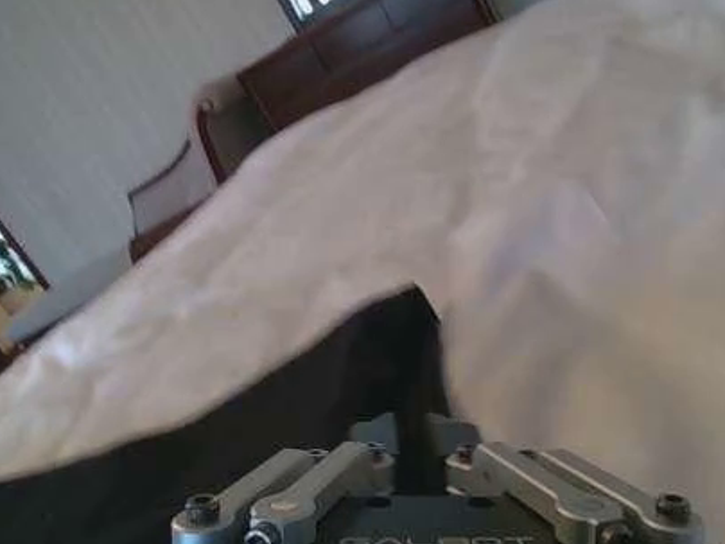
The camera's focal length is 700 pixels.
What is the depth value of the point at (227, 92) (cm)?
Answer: I'd estimate 323.6 centimetres.
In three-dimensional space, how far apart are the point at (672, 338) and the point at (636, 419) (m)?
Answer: Straight line: 0.039 metres.
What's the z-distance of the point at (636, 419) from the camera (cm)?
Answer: Around 23.9 centimetres.
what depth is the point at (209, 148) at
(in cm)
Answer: It's about 321.5 centimetres away.
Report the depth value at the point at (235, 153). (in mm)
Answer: I'd estimate 3363 millimetres.
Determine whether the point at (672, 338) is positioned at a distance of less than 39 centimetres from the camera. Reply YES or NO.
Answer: YES
